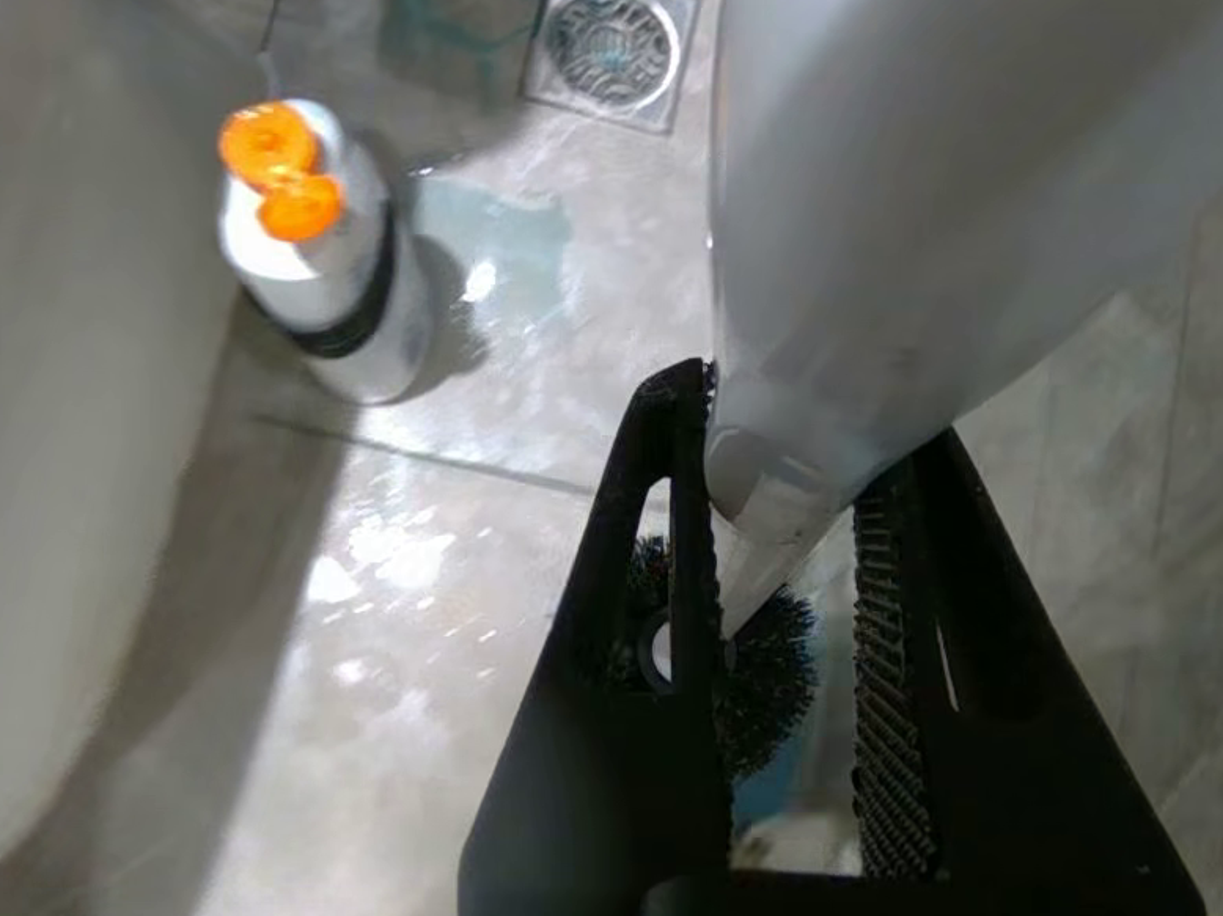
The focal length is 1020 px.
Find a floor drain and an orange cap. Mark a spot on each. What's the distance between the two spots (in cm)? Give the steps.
Floor drain: pixel (612, 44), depth ~ 65.7 cm
Orange cap: pixel (302, 208), depth ~ 34.7 cm
Difference across the image ~ 19.6 cm
Depth difference = 65.7 - 34.7 = 31.0 cm
Distance = sqrt(difference across the image**2 + depth difference**2) = sqrt(19.6**2 + 31.0**2) = 36.7 cm
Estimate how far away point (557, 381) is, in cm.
62.1
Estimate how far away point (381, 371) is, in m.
0.557
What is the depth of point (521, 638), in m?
0.594
